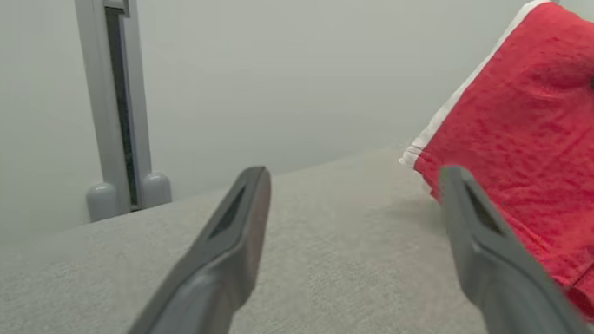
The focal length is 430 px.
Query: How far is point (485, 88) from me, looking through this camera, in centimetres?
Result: 28.7 centimetres
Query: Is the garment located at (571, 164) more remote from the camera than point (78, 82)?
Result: No
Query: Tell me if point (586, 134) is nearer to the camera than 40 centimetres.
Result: Yes
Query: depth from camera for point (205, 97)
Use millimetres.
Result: 674 millimetres
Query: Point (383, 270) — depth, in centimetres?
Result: 27.9 centimetres
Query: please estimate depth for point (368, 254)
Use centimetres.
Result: 29.6 centimetres
